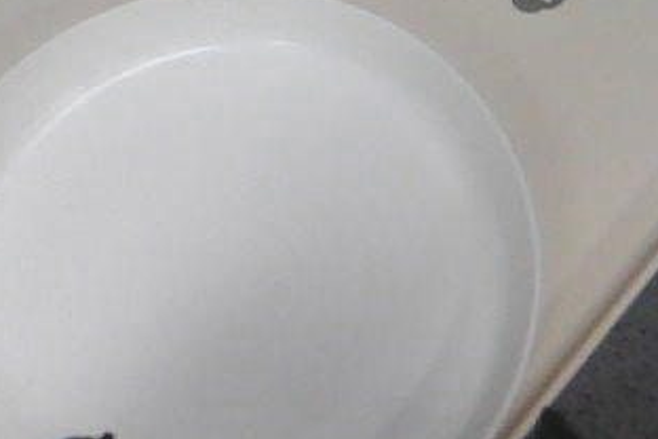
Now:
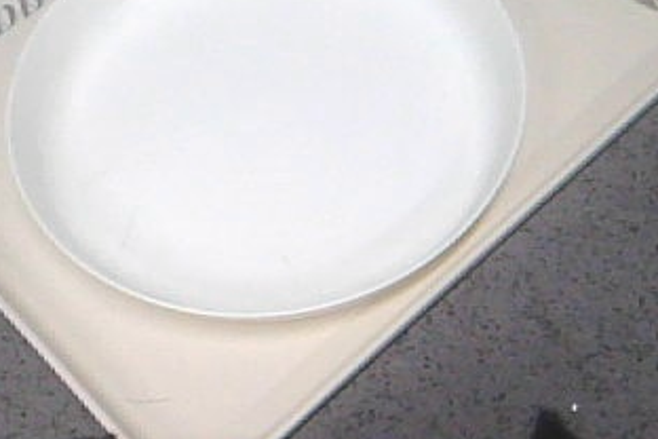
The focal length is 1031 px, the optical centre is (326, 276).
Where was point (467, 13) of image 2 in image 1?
[452, 122]
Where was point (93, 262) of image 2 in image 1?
out of view
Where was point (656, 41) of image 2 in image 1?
out of view
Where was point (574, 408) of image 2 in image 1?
out of view
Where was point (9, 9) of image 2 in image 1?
out of view
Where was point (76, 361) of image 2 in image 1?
out of view
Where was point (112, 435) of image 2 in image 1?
out of view
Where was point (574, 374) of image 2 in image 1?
out of view
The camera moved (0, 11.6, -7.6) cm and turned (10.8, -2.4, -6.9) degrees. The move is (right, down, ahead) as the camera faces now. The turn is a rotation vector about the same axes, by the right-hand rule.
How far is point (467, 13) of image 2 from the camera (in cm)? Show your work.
In image 1: (452, 122)
Lens distortion: small
Corrected for the turn = (452, 122) rotated by (-10.8, 2.4, 6.9) degrees = (501, 335)
Shift in y = 335 − 13 = 322 px
Pixels from centre = 335 − 276 = 59 px
Depth = (focal length × move down − pixels from centre × move ahead) ÷ shift = (1031 × 11.6 − 59 × (-7.6)) ÷ 322 = (11959.6 − (-448.4)) ÷ 322 = 12408 ÷ 322 = 38.5 cm
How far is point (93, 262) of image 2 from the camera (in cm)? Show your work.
In image 1: out of view, so can't triangulate
Depth by eye ≈ 35.0 cm
